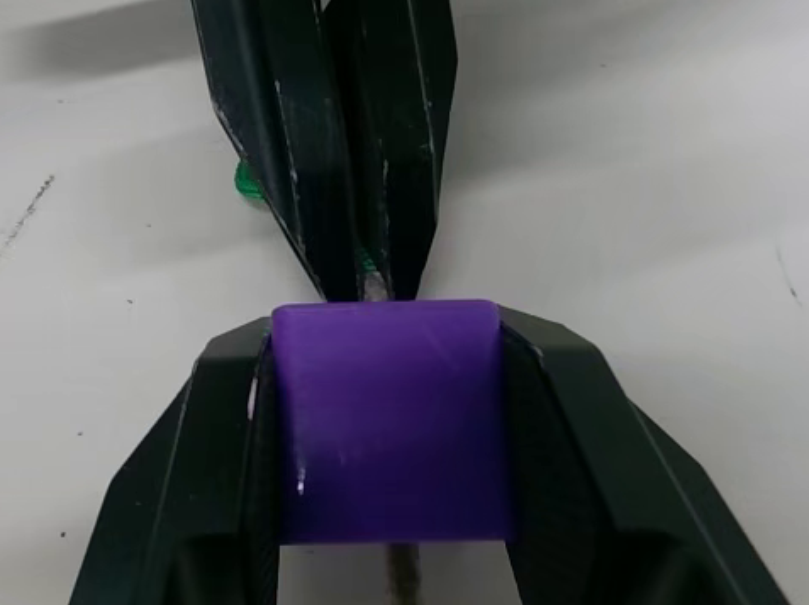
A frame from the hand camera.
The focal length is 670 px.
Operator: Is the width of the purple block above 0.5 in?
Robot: Yes
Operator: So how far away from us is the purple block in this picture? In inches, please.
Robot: About 3.1 in
